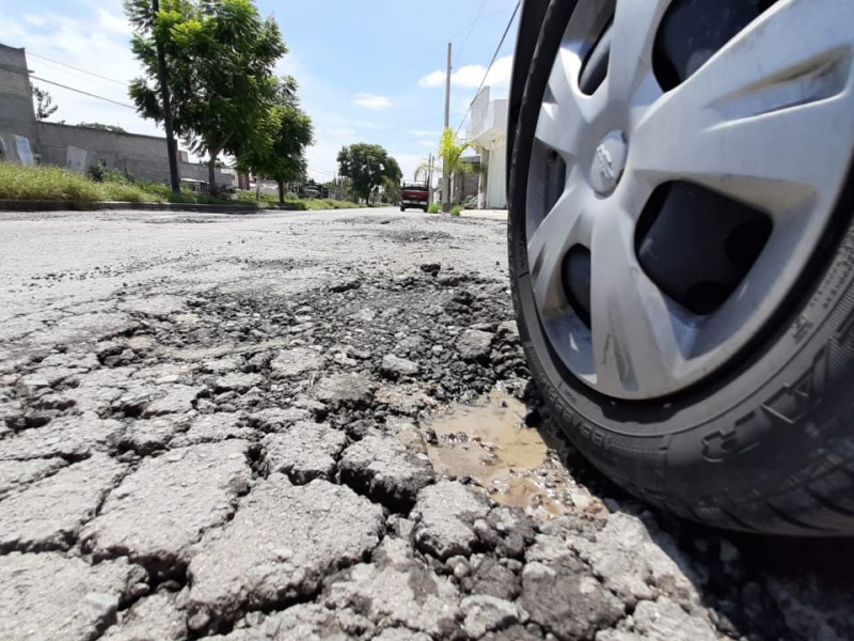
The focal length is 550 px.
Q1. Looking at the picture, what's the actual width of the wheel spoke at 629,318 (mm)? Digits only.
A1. 64

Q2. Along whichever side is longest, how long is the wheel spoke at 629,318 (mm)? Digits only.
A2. 145

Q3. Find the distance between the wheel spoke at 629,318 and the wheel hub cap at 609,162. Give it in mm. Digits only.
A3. 148

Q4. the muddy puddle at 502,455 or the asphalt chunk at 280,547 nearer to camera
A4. asphalt chunk

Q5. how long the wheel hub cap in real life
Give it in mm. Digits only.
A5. 59

